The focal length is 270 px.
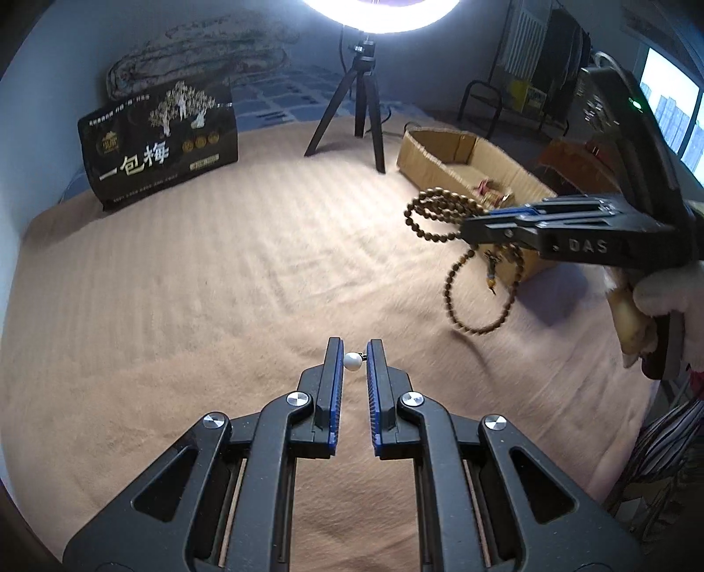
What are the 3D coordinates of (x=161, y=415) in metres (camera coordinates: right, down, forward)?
(-0.143, 0.103, 0.146)

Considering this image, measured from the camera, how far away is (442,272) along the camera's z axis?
10.38 inches

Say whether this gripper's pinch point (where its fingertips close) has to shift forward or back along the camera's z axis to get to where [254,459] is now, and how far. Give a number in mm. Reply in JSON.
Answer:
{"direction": "back", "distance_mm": 79}

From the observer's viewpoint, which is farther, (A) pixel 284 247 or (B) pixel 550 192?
(B) pixel 550 192

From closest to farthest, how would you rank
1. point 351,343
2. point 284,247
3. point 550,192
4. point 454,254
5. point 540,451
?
1. point 540,451
2. point 351,343
3. point 284,247
4. point 454,254
5. point 550,192

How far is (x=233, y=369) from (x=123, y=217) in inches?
11.17

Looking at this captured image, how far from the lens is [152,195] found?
298 mm

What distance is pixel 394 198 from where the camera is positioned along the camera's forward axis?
33.7 cm

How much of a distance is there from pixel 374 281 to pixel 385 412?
0.582ft

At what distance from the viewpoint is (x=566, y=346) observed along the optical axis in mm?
224

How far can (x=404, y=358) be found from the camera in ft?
0.669

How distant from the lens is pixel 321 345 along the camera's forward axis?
204 mm

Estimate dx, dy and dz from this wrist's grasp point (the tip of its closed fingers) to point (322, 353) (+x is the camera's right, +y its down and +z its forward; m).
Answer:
(-0.023, 0.022, 0.069)

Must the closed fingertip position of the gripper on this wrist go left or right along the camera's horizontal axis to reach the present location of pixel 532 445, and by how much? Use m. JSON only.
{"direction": "right", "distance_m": 0.049}

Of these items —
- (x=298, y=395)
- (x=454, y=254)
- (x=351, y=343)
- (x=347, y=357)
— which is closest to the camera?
(x=298, y=395)

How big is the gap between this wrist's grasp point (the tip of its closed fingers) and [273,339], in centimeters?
9.5

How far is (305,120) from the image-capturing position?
0.513 metres

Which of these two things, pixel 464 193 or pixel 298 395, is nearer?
pixel 298 395

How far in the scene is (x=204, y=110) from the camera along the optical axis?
283 mm

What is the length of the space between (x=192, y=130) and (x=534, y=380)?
500 millimetres

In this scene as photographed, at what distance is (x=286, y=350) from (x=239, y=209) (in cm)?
18.5

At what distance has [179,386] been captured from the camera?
164 mm

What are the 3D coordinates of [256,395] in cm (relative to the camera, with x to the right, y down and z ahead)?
(-6.9, 8.4, 17.2)

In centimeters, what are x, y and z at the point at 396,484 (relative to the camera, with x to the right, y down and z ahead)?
(2.9, 14.0, 14.3)

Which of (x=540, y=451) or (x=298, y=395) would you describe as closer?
(x=540, y=451)

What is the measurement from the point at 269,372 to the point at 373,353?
0.109 metres

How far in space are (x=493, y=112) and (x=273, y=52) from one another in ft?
6.507
